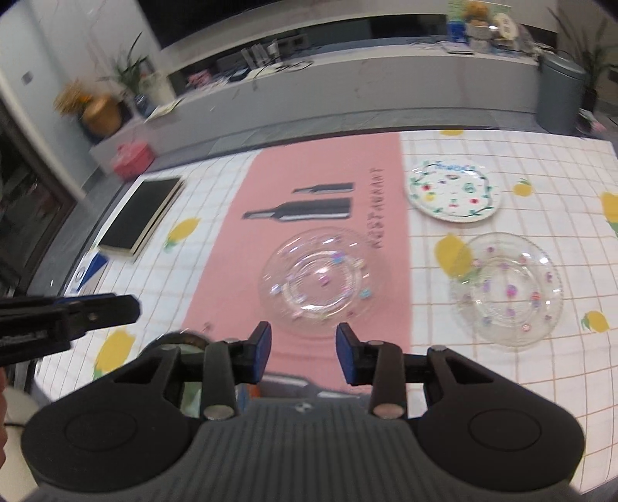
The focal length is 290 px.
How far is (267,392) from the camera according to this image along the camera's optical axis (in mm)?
286

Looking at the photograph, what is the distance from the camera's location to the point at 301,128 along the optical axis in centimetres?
140.8

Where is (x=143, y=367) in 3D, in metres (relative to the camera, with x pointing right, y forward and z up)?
(-0.048, 0.072, -0.032)

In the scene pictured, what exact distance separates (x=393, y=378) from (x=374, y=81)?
148.7 cm

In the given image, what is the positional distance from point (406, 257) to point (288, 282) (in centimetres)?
15.0

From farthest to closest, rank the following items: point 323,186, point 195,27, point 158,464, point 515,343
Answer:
point 195,27
point 323,186
point 515,343
point 158,464

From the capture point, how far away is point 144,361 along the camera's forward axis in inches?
2.90

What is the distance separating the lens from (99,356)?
37.4 centimetres

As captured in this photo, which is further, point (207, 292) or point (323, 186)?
point (323, 186)

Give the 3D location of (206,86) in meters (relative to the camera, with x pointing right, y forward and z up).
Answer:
(-0.625, 1.516, 1.097)

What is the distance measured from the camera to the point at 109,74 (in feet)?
4.637

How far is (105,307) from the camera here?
0.439ft

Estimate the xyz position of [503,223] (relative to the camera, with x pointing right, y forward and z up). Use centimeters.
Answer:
(26.8, 32.2, 4.9)

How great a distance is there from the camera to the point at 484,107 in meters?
1.143

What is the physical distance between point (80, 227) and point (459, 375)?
90.48 inches

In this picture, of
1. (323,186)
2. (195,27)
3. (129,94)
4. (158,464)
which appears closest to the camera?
(158,464)

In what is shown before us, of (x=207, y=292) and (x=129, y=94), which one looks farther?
(x=129, y=94)

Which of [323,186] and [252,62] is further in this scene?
[252,62]

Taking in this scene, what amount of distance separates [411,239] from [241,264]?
23.4 cm

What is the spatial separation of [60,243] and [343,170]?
7.453 ft

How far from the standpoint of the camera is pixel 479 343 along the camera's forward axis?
25.2cm

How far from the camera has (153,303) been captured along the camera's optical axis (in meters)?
0.408

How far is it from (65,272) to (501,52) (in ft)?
9.209
